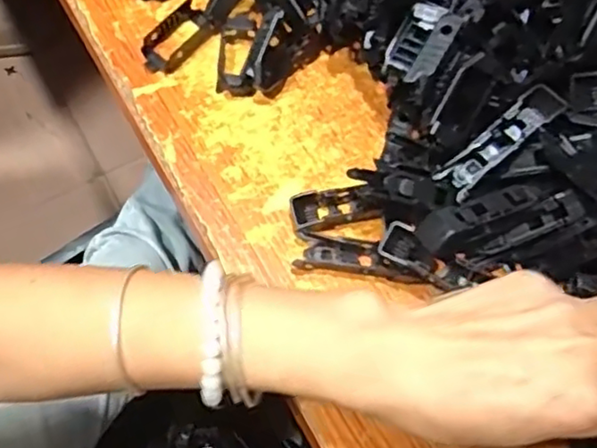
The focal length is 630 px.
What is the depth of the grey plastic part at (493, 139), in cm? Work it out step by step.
Opposite edges: (448, 189), (555, 94)
Actual size ~ 7.2 cm
Apparent size = sqrt((555 - 448)**2 + (189 - 94)**2) = 143 px
Depth = focal length * actual size / apparent size = 630 * 7.2 / 143 = 31.7 cm
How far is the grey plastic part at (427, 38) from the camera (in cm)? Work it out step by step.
Opposite edges: (436, 4), (390, 81)
Actual size ~ 4.6 cm
Apparent size = sqrt((436 - 390)**2 + (81 - 4)**2) = 90 px
Depth = focal length * actual size / apparent size = 630 * 4.6 / 90 = 32.2 cm
